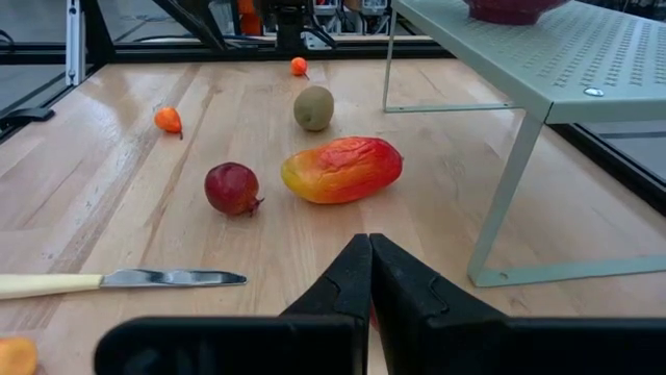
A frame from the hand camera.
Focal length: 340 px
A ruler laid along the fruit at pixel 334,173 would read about 11.4 centimetres.
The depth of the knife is 24.5 centimetres.
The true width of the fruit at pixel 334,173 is 6.2 centimetres.
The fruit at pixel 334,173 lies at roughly 31.4 centimetres from the camera.
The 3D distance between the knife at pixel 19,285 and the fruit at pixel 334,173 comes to 25.8 centimetres.
